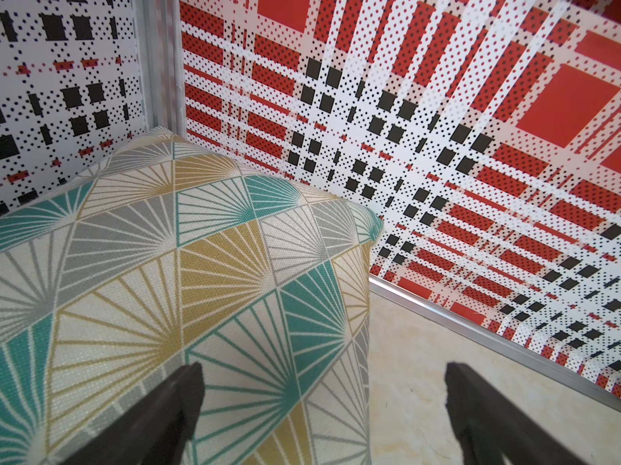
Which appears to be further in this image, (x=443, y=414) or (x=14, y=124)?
(x=443, y=414)

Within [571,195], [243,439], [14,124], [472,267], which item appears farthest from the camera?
[472,267]

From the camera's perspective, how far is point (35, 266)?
0.184m

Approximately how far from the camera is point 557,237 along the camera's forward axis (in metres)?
0.386

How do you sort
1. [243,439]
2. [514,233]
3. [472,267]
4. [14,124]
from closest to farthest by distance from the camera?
[243,439] → [14,124] → [514,233] → [472,267]

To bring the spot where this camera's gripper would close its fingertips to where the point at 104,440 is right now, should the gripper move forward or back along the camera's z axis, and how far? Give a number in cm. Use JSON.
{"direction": "back", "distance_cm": 3.1}

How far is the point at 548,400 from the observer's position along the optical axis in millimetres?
413

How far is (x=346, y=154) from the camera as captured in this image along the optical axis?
16.58 inches

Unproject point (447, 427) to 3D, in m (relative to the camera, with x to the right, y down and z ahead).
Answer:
(0.182, 0.243, 0.342)

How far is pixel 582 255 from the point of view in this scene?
38.8 centimetres

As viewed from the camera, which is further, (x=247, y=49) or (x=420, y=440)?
(x=247, y=49)

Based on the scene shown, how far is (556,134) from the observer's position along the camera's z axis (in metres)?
0.313

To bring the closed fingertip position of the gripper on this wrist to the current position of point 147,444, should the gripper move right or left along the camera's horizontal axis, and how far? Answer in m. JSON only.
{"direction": "left", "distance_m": 0.048}

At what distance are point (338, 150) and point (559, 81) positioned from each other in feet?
0.910

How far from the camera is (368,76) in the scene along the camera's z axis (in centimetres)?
34.6

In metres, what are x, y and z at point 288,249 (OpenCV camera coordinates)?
(-0.020, 0.015, 0.248)

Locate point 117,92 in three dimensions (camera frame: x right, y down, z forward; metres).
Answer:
(-0.275, -0.188, 0.384)

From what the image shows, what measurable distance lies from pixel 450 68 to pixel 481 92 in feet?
0.160

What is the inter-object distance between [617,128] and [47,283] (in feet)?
1.848

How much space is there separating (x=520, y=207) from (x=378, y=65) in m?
0.286

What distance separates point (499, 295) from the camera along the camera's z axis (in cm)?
48.2

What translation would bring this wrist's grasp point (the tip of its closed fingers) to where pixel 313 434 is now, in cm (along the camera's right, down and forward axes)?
(-0.3, 7.2, 7.3)

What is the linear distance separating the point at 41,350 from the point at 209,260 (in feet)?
0.333

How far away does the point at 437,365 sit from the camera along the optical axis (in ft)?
1.323

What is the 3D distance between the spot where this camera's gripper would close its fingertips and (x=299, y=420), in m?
0.098

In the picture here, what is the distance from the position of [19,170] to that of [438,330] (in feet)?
2.029

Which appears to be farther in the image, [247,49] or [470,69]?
[247,49]
